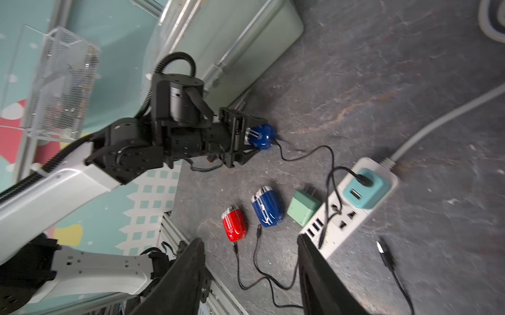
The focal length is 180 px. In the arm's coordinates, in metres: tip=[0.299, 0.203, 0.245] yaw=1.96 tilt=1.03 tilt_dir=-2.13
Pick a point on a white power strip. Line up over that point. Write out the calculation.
White power strip: pixel (346, 222)
Where the gripper would land: (363, 228)
Error right in the picture ≈ -0.013 m
Error up in the picture ≈ 0.008 m
Picture right, in the arm's axes = (cos(yaw), sin(yaw)) = (cos(1.96), sin(1.96)) = (-0.379, 0.925)
Picture up, in the arm's axes = (-sin(yaw), cos(yaw)) = (-0.925, -0.379)
Move = error right · picture right + error up · picture up = -0.013 · (-0.379, 0.925) + 0.008 · (-0.925, -0.379) = (-0.002, -0.015) m
New position = tip + move = (0.299, 0.203) + (-0.002, -0.015) = (0.297, 0.188) m
Length of the move = √((-0.002)² + (-0.015)²) = 0.015 m
Already lined up (within 0.02 m)? 0.015 < 0.02, so yes
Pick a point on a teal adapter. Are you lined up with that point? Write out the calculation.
Teal adapter: pixel (362, 196)
Where the gripper would land: (363, 228)
Error right in the picture ≈ 0.021 m
Error up in the picture ≈ 0.037 m
Picture right, in the arm's axes = (cos(yaw), sin(yaw)) = (cos(1.96), sin(1.96)) = (-0.379, 0.925)
Picture up, in the arm's axes = (-sin(yaw), cos(yaw)) = (-0.925, -0.379)
Move = error right · picture right + error up · picture up = 0.021 · (-0.379, 0.925) + 0.037 · (-0.925, -0.379) = (-0.042, 0.005) m
New position = tip + move = (0.299, 0.203) + (-0.042, 0.005) = (0.257, 0.208) m
Length of the move = √((-0.042)² + 0.005²) = 0.042 m
Lined up (within 0.02 m)? 0.042 ≥ 0.02, so no
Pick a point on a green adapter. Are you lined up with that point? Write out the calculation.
Green adapter: pixel (304, 206)
Where the gripper would land: (363, 228)
Error right in the picture ≈ -0.075 m
Error up in the picture ≈ 0.030 m
Picture right, in the arm's axes = (cos(yaw), sin(yaw)) = (cos(1.96), sin(1.96)) = (-0.379, 0.925)
Picture up, in the arm's axes = (-sin(yaw), cos(yaw)) = (-0.925, -0.379)
Move = error right · picture right + error up · picture up = -0.075 · (-0.379, 0.925) + 0.030 · (-0.925, -0.379) = (0.001, -0.081) m
New position = tip + move = (0.299, 0.203) + (0.001, -0.081) = (0.300, 0.122) m
Length of the move = √(0.001² + (-0.081)²) = 0.081 m
Lined up (within 0.02 m)? 0.081 ≥ 0.02, so no
